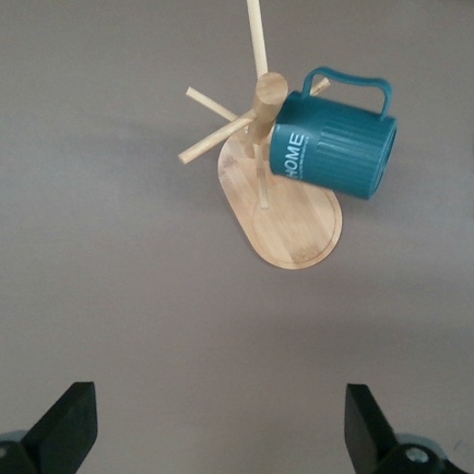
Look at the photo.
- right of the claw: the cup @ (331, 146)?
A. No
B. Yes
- B.
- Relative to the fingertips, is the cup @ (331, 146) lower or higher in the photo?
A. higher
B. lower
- A.
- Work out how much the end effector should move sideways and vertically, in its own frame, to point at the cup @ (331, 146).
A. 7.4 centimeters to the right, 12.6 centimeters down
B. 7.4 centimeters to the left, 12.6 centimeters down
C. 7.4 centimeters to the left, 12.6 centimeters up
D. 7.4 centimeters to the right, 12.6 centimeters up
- D.
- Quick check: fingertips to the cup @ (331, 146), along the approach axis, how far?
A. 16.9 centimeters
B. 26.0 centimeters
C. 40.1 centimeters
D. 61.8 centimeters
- A.
